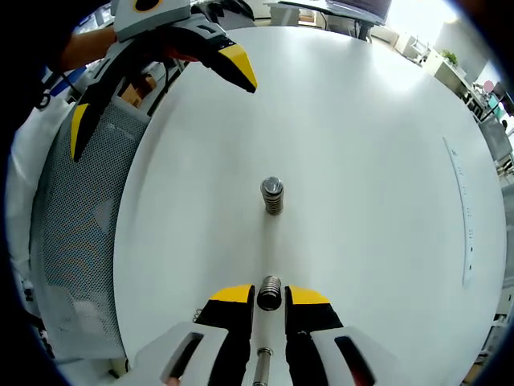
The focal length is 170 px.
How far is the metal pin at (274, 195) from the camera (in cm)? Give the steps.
Physical size ≈ 1.3 cm
Edges: (263, 195), (283, 195)
Apparent size = 283 - 263 = 20 px
Depth = focal length · physical size / apparent size = 170 · 1.3 / 20 = 11.1 cm
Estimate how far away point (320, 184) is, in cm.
17.0
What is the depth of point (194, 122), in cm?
20.5
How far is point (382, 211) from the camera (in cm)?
15.8
